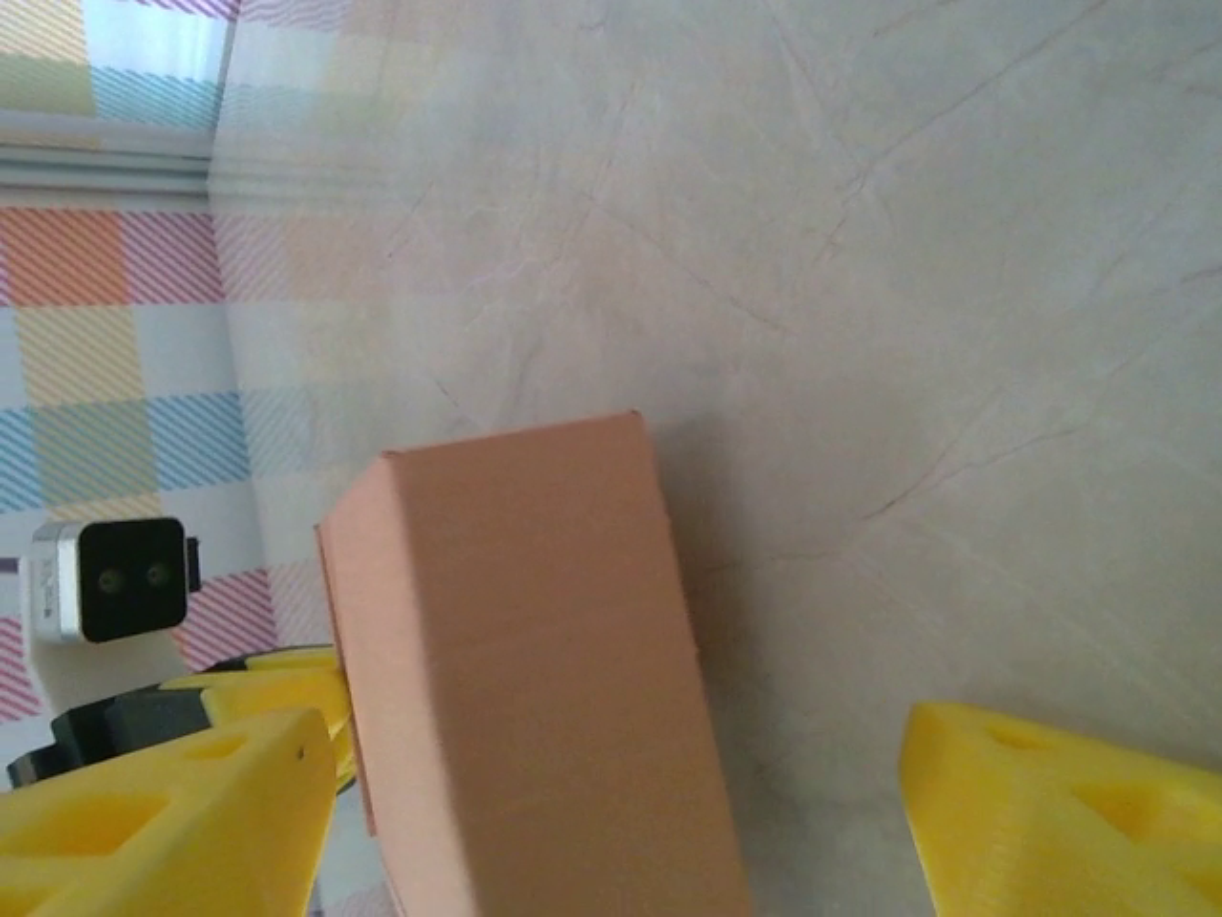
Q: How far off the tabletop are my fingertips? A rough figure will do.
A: approx. 4 cm
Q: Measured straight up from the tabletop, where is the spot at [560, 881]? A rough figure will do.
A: approx. 5 cm
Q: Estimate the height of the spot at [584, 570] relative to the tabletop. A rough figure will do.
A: approx. 4 cm
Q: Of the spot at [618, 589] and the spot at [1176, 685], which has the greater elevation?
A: the spot at [618, 589]
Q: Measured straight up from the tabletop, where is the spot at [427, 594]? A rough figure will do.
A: approx. 6 cm
